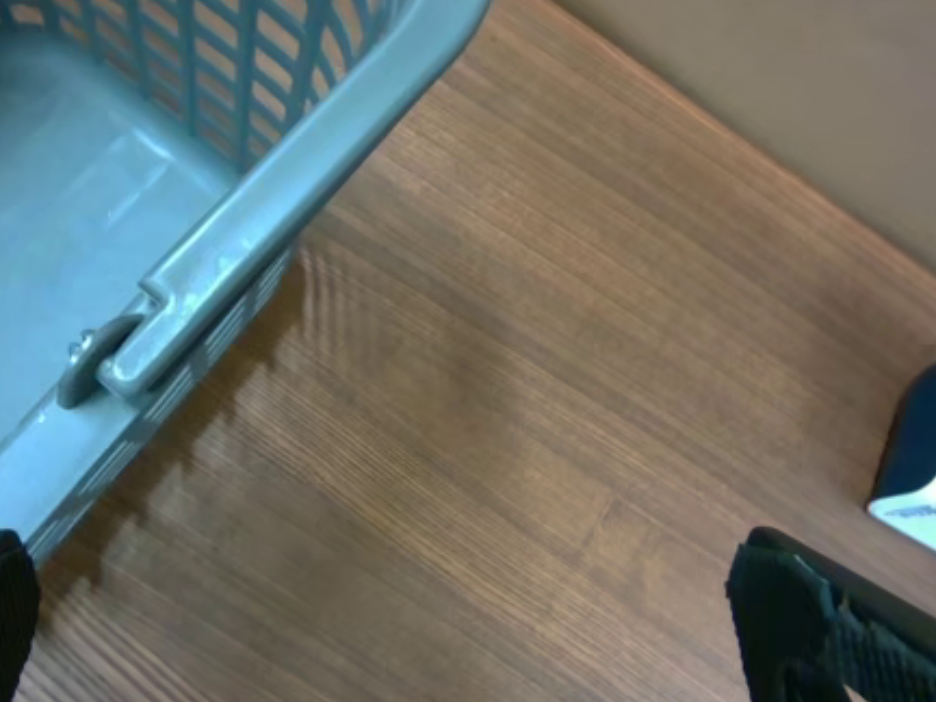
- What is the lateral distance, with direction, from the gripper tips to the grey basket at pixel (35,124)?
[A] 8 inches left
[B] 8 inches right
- A
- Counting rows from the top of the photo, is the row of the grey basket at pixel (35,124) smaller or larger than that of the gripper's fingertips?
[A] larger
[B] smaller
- B
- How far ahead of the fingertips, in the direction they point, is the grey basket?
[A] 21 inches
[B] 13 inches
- B
